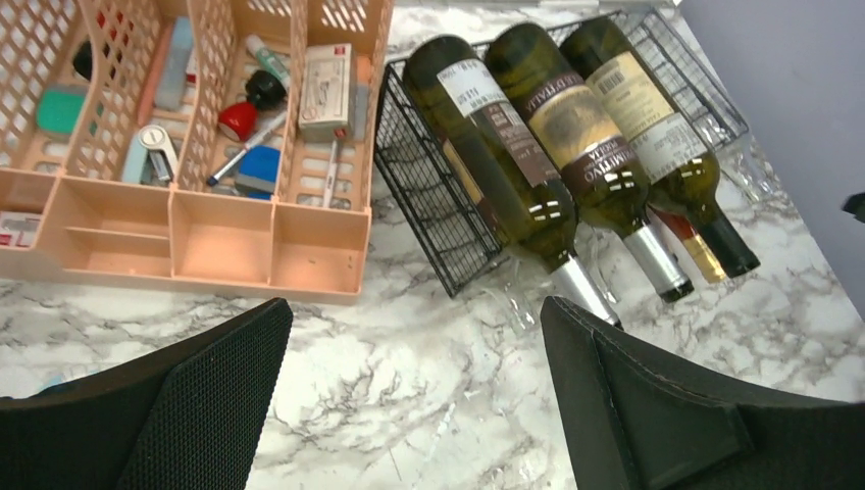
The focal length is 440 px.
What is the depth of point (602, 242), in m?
0.566
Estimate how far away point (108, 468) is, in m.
0.065
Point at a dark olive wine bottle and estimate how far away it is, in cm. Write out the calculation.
Pixel: (460, 101)
Edge pixels: (490, 204), (551, 164)
Span in the image = sqrt((551 - 490)**2 + (204 - 164)**2) = 73 px
True span ~ 6.0 cm
Distance from the camera = focal length * true span / span in the image = 440 * 6.0 / 73 = 36.2 cm
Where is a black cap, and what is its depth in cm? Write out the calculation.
Pixel: (722, 239)
Edge pixels: (712, 222), (746, 273)
Span in the image = sqrt((746 - 712)**2 + (273 - 222)**2) = 61 px
True span ~ 5.5 cm
Distance from the camera = focal length * true span / span in the image = 440 * 5.5 / 61 = 39.7 cm
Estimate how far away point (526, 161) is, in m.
0.346
